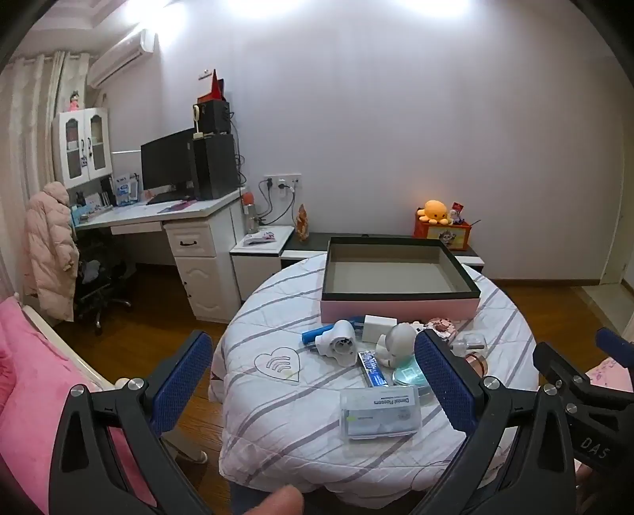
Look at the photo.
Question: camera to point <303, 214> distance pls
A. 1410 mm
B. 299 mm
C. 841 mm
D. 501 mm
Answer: A

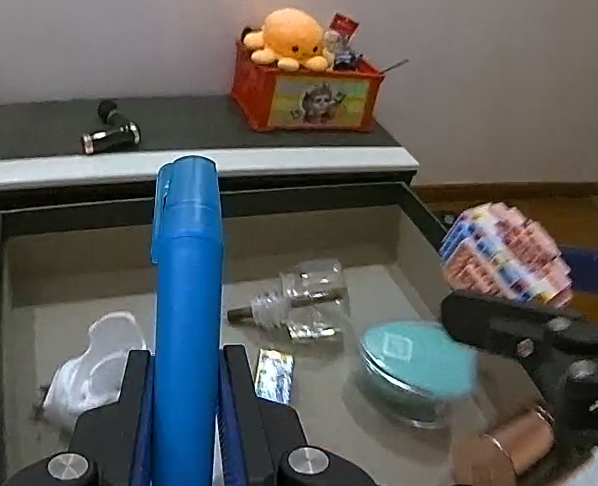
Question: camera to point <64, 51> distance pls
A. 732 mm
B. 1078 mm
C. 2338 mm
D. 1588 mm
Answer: B

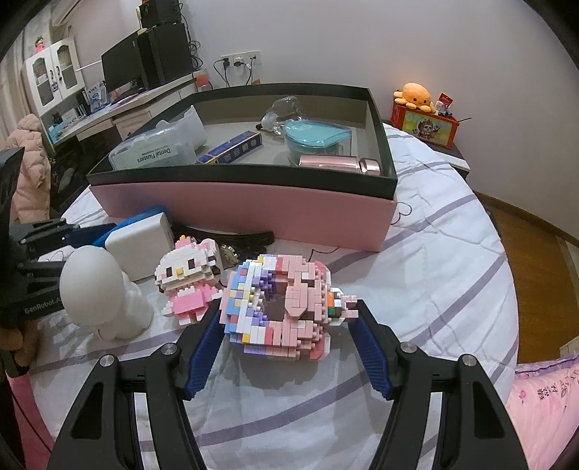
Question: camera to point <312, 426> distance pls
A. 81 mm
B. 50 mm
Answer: A

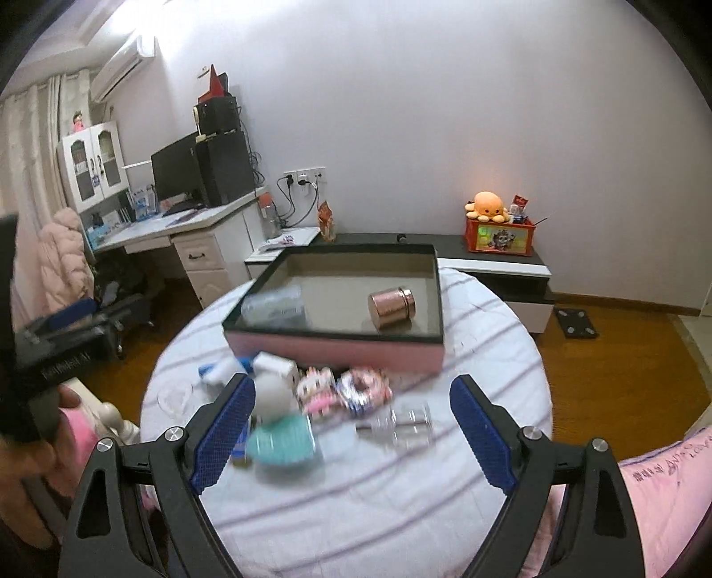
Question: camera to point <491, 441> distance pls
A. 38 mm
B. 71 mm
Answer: B

